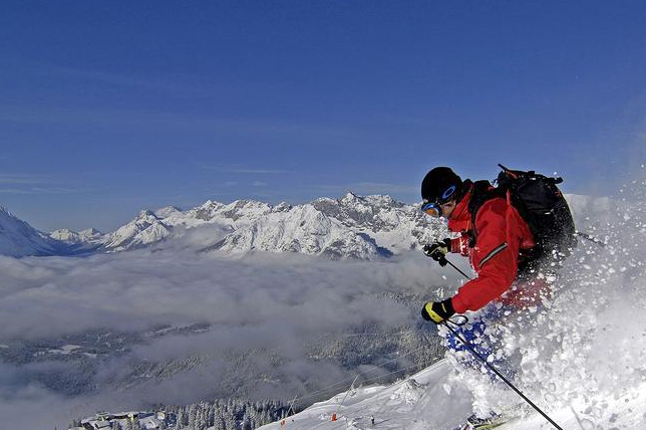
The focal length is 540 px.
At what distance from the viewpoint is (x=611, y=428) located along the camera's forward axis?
4752mm

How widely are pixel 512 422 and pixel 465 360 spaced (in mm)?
1665

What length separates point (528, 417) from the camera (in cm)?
709

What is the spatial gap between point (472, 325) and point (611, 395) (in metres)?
3.91

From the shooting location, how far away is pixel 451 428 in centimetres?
1038

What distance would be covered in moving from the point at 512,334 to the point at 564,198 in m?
2.25

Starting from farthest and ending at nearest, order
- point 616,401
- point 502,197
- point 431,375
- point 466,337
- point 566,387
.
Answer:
point 431,375, point 466,337, point 502,197, point 566,387, point 616,401

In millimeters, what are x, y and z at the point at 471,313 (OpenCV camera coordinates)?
(2787, 1853, 9658)

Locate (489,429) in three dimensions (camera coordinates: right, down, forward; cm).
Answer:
(270, 349, 822)

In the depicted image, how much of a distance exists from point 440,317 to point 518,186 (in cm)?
213

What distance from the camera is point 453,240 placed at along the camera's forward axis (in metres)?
9.27

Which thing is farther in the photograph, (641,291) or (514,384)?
(514,384)

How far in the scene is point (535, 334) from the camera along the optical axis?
746 cm

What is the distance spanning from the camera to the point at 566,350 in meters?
6.41

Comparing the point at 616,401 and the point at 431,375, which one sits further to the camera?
the point at 431,375

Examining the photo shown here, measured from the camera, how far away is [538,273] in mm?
7561

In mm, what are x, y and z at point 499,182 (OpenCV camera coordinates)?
(2544, -463, 7561)

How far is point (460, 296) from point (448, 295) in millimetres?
1545

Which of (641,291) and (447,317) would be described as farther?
(447,317)

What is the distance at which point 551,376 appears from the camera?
6.48 m

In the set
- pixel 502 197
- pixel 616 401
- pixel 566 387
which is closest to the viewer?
pixel 616 401

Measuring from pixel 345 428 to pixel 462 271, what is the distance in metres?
51.5

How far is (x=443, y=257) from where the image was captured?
394 inches
